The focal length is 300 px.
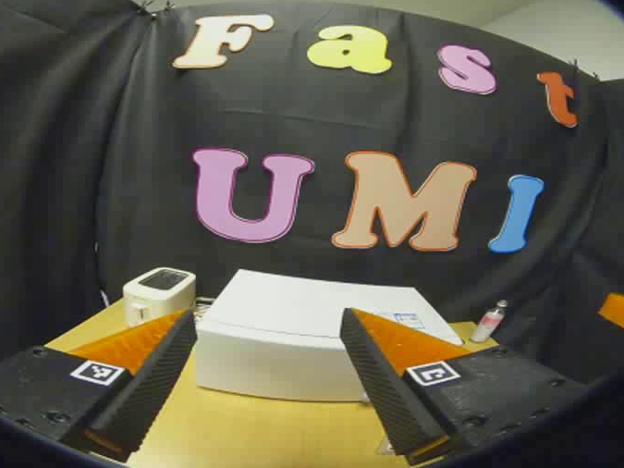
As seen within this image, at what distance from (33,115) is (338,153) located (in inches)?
28.53

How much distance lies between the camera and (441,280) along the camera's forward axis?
2.232ft

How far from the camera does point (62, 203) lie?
54.3 centimetres

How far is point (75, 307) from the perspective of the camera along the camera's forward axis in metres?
0.636

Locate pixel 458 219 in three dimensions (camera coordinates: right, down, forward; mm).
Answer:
(351, -29, 646)

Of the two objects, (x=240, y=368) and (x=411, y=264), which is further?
(x=411, y=264)

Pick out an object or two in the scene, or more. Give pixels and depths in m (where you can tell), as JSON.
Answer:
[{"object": "small white appliance", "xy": [159, 293]}, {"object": "white microwave oven", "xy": [279, 353], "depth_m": 0.342}]

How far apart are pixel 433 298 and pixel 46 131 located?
1.049m

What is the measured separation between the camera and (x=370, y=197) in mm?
633

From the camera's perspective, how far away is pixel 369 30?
1.798ft

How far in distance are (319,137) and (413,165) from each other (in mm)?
224

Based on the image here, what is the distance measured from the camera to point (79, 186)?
22.87 inches

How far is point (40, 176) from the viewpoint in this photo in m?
0.458

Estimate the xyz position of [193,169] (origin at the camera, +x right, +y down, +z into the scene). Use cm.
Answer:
(-27.4, -16.7, 62.9)

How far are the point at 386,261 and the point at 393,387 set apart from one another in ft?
2.005

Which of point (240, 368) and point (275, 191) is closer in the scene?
point (240, 368)

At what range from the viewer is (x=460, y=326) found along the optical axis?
69.5cm
